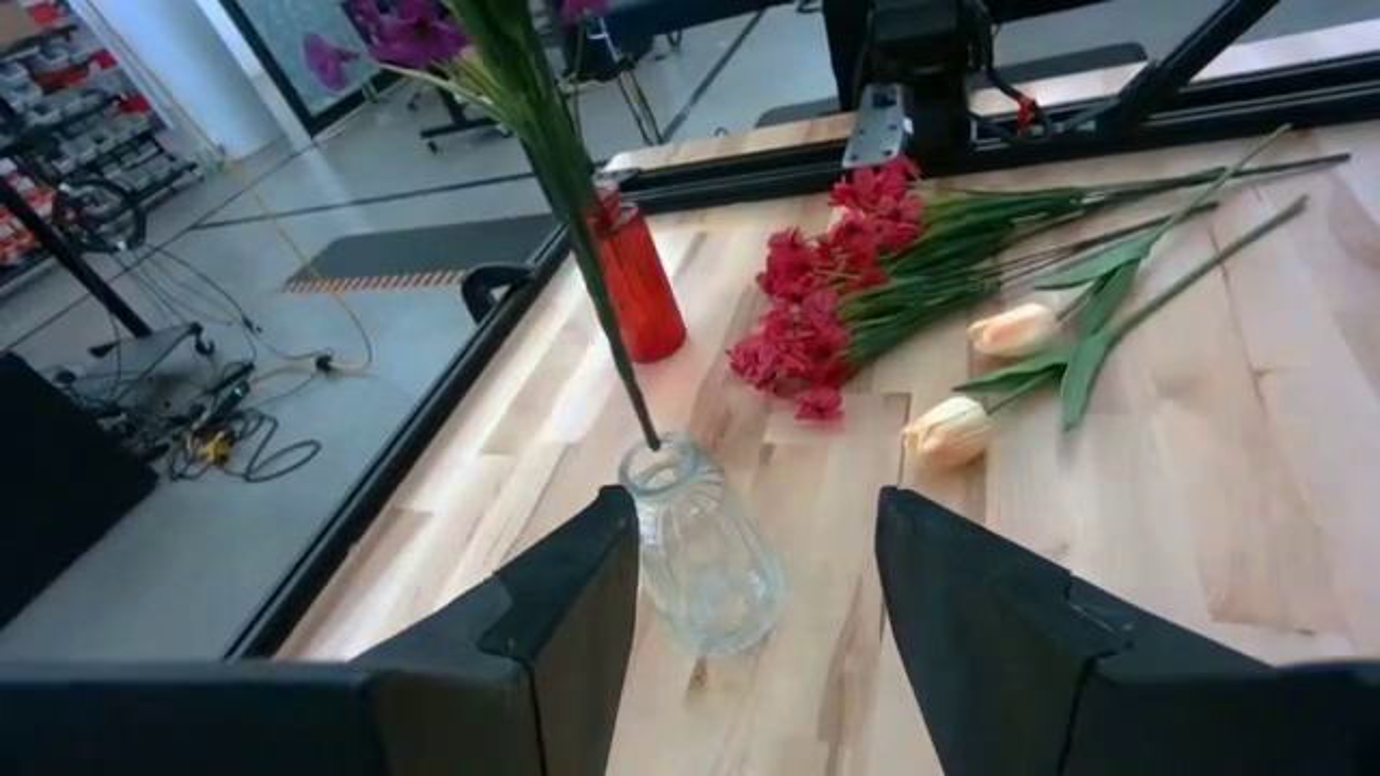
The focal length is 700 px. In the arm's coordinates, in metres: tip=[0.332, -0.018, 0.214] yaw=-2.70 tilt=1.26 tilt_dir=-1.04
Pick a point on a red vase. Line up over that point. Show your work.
Red vase: at (630, 259)
Where the gripper would land: below the image
Gap right in the image ≈ -0.095 m
Gap up in the image ≈ 0.375 m
Image right, in the arm's axes = (cos(yaw), sin(yaw)) = (cos(-2.70), sin(-2.70)) = (-0.904, -0.427)
Image up, in the arm's axes = (-sin(yaw), cos(yaw)) = (0.427, -0.904)
Move = gap right × image right + gap up × image up = -0.095 × (-0.904, -0.427) + 0.375 × (0.427, -0.904) = (0.246, -0.298) m
Target = tip + move = (0.332, -0.018) + (0.246, -0.298) = (0.578, -0.316) m
Distance to move = √(0.246² + (-0.298)²) = 0.386 m
Lined up before the move (within 0.02 m)? 0.386 ≥ 0.02, so no
